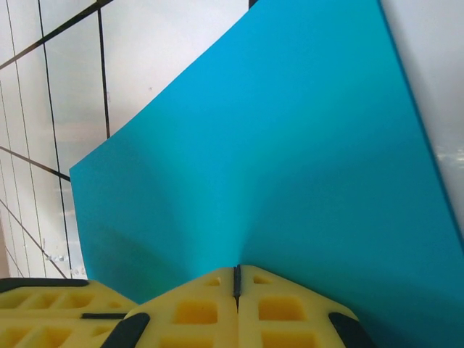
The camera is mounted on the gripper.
- How far off is the thin bright cyan-blue paper sheet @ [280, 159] from whoever took this picture? (Unit: cm) No need to be exact. Just the number.
= 8
- Left/right offset of the thin bright cyan-blue paper sheet with respect to the end effector? (Unit: cm) No need to be exact.
= right by 1
- Homework: in the wrist camera image, how far above or below the gripper axis is the thin bright cyan-blue paper sheet? (Unit: cm) No need to be exact.
= up by 4
